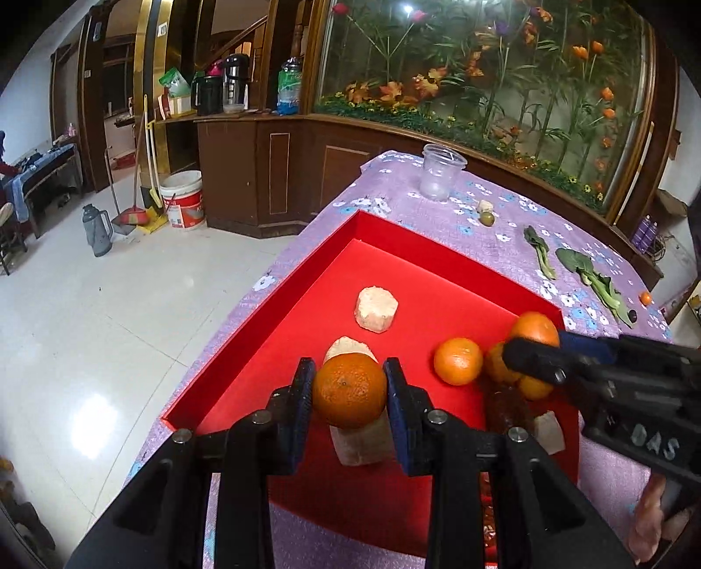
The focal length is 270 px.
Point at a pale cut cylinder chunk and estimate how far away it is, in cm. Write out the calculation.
Position in the image: (376, 307)
Opposite edges: (368, 329), (382, 288)
Size in pixels = √((382 - 368)² + (329 - 288)²) = 43 px
Physical size ≈ 3.2 cm
Depth = focal length × physical size / size in pixels = 270 × 3.2 / 43 = 20.1 cm
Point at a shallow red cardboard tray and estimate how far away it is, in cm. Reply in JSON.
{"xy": [449, 295], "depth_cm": 23.8}
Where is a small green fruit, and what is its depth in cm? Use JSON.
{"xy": [487, 218], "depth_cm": 38.2}
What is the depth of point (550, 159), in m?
0.984
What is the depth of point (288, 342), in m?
0.172
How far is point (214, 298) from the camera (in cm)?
116.6
